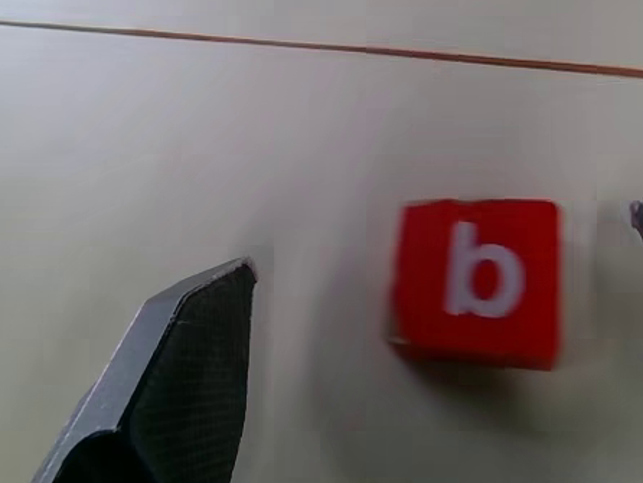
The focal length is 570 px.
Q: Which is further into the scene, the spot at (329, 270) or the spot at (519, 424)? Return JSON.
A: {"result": "spot at (329, 270)"}
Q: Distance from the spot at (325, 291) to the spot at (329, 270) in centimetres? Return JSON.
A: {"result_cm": 0.5}
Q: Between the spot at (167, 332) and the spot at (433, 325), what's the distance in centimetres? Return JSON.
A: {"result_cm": 4.4}
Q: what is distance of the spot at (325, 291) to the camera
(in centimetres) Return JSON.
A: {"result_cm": 11.7}
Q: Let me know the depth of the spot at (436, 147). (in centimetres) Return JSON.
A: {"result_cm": 13.0}
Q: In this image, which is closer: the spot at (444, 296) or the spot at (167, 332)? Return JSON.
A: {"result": "spot at (167, 332)"}
